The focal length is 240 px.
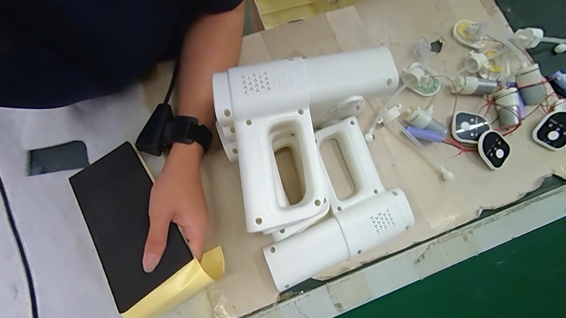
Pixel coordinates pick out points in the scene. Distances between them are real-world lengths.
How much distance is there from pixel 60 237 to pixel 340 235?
0.381 meters

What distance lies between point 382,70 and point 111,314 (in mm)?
451

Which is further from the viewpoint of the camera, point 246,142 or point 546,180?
point 546,180

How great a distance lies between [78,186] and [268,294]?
297 millimetres

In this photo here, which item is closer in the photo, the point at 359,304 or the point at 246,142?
the point at 246,142

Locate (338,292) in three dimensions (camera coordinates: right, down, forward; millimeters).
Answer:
(75, 180, 323)

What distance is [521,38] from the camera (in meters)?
0.369

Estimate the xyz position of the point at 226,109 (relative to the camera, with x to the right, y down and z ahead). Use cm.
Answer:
(-5.8, -5.1, 24.8)

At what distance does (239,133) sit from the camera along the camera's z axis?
26.0 centimetres

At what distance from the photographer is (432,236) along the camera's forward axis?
0.342m

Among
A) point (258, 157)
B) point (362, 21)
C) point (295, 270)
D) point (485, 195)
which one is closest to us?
point (258, 157)

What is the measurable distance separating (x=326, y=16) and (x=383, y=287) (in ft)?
1.431

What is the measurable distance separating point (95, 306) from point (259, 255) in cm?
21.8

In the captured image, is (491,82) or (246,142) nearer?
(246,142)

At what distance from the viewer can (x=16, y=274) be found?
317mm

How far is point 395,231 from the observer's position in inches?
12.50

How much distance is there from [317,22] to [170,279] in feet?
1.441

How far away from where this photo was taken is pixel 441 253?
1.098 feet

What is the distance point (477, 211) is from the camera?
346 millimetres

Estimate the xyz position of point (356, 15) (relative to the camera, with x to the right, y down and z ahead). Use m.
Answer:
(0.128, -0.251, 0.419)

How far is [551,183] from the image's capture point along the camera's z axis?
1.174ft

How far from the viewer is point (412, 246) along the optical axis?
0.335 metres

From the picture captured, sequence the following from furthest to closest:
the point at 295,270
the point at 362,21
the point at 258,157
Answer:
the point at 362,21, the point at 295,270, the point at 258,157
